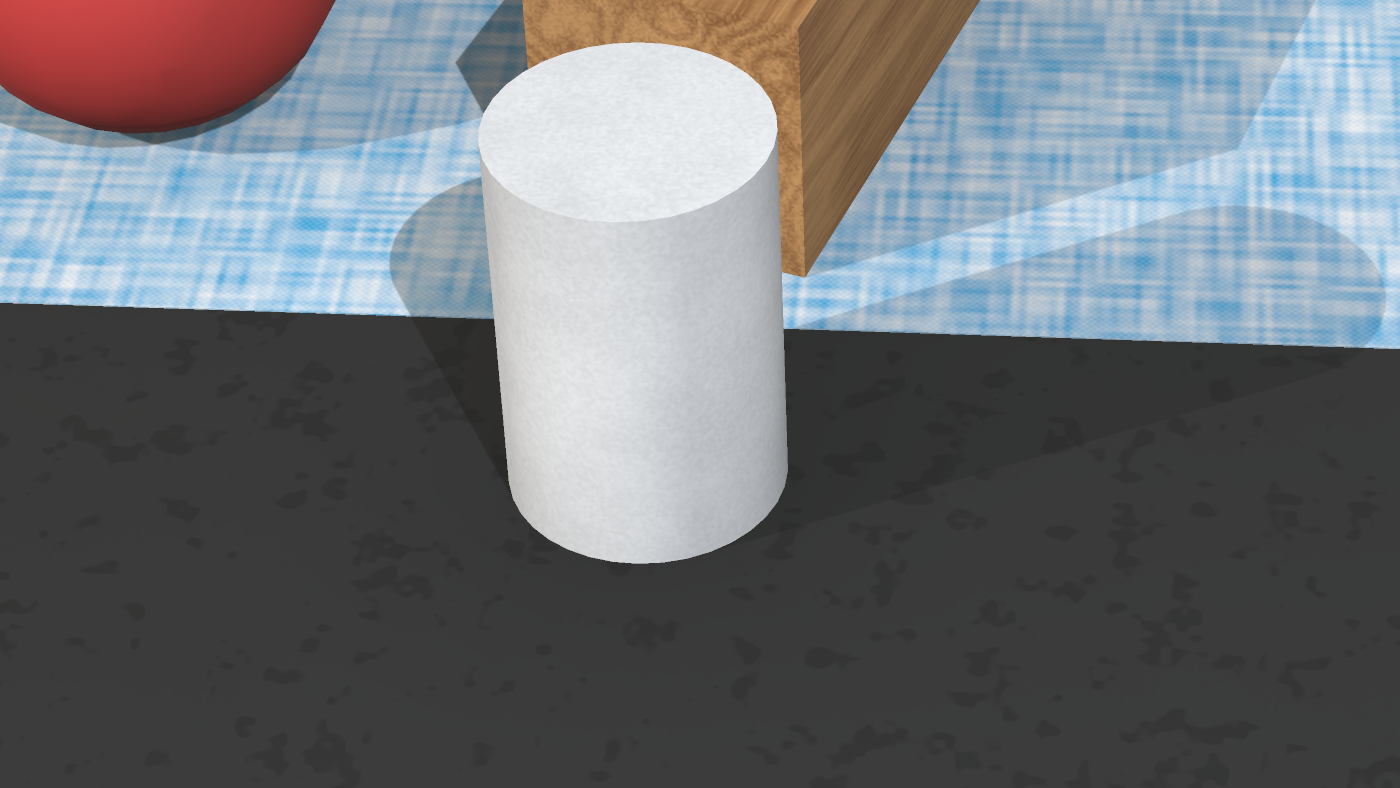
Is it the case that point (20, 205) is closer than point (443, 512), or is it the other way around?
point (443, 512)

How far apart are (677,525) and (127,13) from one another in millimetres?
116

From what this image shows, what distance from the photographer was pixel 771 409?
54.4 cm

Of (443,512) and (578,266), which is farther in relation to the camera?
(443,512)

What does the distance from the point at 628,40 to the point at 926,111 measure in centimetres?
6.3

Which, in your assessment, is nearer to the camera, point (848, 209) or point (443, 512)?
point (443, 512)

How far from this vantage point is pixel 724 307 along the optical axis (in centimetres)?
52.3

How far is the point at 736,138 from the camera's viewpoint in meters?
0.522

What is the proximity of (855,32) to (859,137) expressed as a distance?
20mm

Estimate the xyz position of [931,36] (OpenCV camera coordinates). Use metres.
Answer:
(0.035, -0.055, 0.623)

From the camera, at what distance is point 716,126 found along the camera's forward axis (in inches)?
20.62

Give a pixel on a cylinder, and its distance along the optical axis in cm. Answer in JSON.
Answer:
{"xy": [637, 299], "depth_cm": 51.7}

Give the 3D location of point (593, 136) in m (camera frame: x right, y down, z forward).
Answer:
(-0.014, -0.033, 0.523)

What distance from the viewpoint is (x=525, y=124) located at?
1.724 feet

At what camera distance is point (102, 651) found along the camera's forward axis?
53.8 cm

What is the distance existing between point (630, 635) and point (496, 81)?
126mm

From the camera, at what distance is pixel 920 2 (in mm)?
614

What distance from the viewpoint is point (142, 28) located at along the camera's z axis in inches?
23.20
